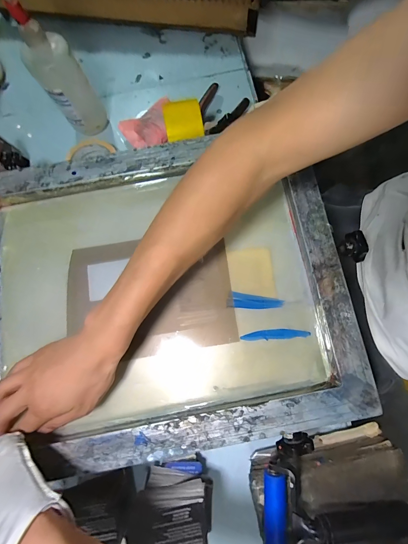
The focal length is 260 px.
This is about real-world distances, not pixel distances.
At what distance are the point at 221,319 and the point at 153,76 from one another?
541 millimetres

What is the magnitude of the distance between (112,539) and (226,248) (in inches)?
15.38

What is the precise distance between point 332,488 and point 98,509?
300 millimetres

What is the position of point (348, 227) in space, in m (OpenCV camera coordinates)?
(0.266, -0.080, 0.455)

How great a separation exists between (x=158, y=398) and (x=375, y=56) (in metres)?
0.38

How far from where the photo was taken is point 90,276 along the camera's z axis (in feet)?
1.24

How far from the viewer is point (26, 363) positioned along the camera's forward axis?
0.33 metres

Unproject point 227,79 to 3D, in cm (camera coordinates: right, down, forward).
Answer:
(5.3, -39.6, 54.7)

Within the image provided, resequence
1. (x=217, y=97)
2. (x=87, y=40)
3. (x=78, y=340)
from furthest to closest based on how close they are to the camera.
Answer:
(x=87, y=40)
(x=217, y=97)
(x=78, y=340)

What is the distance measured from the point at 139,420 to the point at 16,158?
0.45 meters

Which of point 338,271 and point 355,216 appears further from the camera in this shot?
point 355,216

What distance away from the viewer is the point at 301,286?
0.34 m

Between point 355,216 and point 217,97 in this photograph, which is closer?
point 355,216

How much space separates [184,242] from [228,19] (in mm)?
575

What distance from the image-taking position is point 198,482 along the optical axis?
342 millimetres

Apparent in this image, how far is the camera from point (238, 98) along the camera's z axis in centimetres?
54.6

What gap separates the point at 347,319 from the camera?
0.30m

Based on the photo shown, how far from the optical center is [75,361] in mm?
285

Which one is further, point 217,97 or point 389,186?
point 217,97

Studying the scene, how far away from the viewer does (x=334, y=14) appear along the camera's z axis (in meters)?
0.77

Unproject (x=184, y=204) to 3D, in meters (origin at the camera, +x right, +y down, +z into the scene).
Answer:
(-0.016, -0.062, 0.248)

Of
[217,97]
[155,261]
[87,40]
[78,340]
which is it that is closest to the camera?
[155,261]

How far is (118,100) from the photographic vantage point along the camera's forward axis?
22.45 inches
